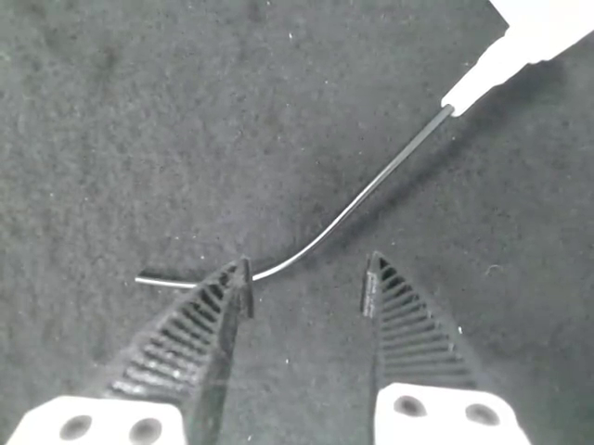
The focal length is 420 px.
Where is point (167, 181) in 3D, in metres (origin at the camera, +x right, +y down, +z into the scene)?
(-0.046, -0.013, 0.157)

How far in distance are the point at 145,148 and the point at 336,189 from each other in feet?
0.238

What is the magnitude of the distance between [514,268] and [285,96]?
99 mm

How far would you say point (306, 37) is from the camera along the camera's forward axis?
150 millimetres

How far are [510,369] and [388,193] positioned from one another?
73 mm

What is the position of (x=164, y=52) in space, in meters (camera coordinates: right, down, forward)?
(-0.047, -0.061, 0.156)

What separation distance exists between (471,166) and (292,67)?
71mm

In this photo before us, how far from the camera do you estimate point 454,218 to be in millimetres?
145

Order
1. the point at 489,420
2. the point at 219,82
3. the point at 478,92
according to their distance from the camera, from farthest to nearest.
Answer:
the point at 219,82, the point at 478,92, the point at 489,420

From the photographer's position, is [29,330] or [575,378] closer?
[575,378]

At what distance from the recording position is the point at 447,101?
5.32 inches

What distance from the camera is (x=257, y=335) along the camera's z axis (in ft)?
0.505

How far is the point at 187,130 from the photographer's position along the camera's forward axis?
155mm

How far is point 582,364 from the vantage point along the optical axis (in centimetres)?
14.1

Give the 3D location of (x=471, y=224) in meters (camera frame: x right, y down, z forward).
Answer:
(0.061, 0.003, 0.145)

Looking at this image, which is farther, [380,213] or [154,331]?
[380,213]

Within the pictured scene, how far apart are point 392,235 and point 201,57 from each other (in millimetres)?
94

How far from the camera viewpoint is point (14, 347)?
16.5 centimetres

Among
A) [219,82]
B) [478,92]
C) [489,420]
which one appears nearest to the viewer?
[489,420]

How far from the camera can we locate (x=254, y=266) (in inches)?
6.04

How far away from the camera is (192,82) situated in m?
0.155

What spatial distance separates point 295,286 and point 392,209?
0.044 meters

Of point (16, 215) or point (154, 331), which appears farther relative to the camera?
point (16, 215)
